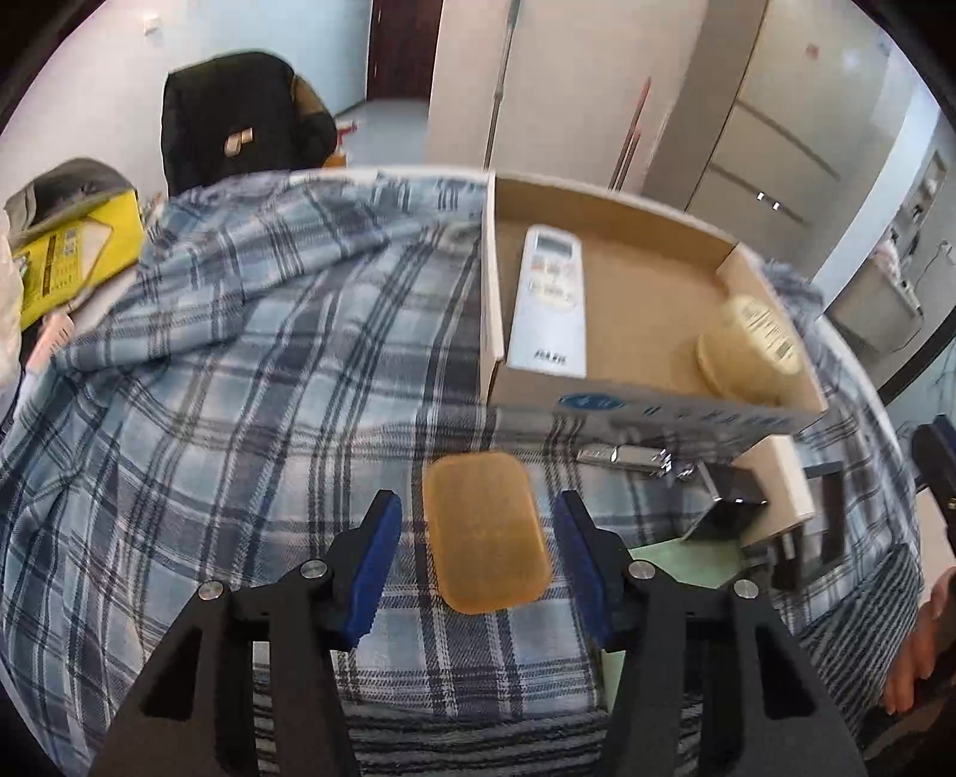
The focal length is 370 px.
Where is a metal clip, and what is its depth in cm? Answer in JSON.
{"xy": [634, 458], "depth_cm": 16.5}
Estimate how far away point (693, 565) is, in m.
0.140
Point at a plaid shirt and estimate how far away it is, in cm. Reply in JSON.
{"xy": [239, 359], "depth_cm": 16.9}
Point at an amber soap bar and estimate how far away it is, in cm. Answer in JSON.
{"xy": [486, 532], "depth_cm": 12.4}
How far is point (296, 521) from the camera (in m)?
0.129
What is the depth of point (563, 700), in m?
0.104
